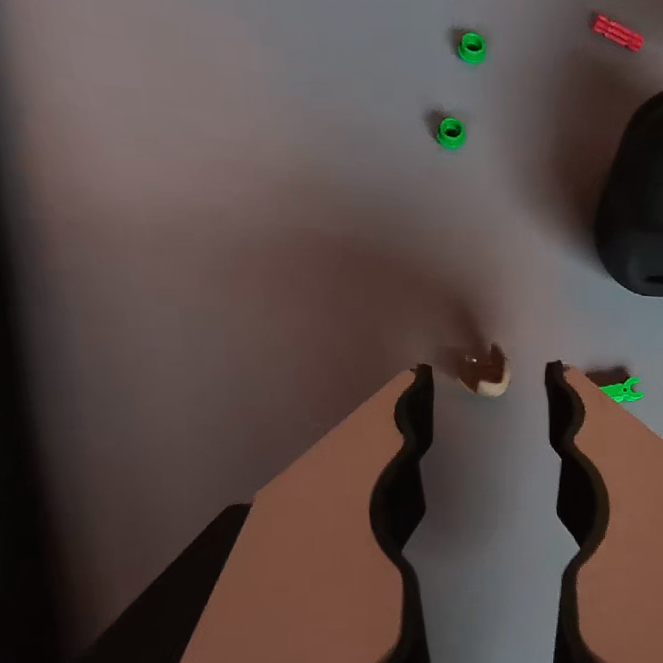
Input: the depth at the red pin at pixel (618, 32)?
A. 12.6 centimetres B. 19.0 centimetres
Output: B
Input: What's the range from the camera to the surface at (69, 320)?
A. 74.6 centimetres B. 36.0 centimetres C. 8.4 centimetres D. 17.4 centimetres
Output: D
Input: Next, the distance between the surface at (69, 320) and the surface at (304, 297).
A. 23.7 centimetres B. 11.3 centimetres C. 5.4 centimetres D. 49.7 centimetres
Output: C
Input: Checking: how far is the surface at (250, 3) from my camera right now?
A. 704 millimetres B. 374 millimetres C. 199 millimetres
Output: C
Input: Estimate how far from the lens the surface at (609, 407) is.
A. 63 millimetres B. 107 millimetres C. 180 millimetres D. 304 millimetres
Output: B
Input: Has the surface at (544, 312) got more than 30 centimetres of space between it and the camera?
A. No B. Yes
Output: A
